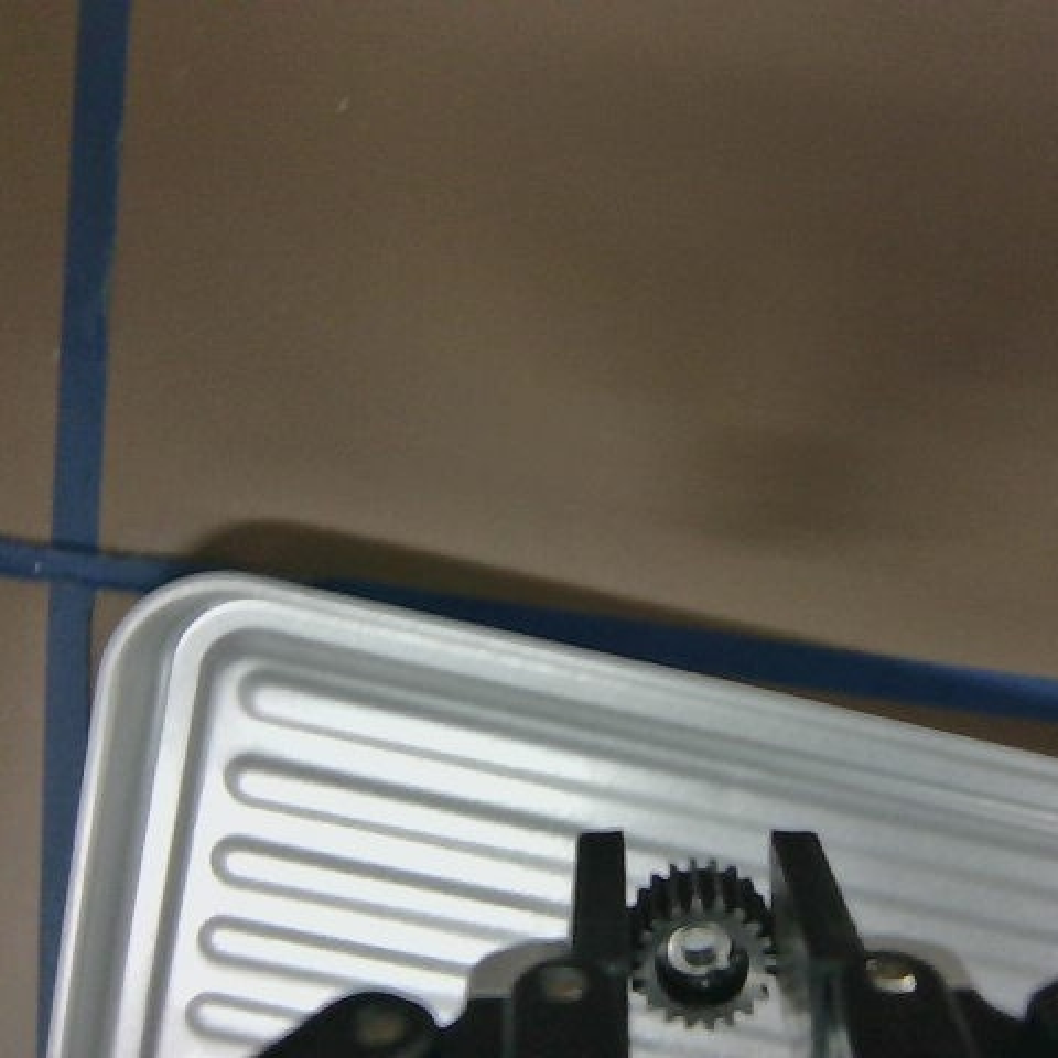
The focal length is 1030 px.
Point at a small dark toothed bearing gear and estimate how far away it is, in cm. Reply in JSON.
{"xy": [702, 942], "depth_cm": 14.3}
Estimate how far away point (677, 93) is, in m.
0.21
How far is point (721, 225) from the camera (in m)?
0.22
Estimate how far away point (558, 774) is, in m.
0.24
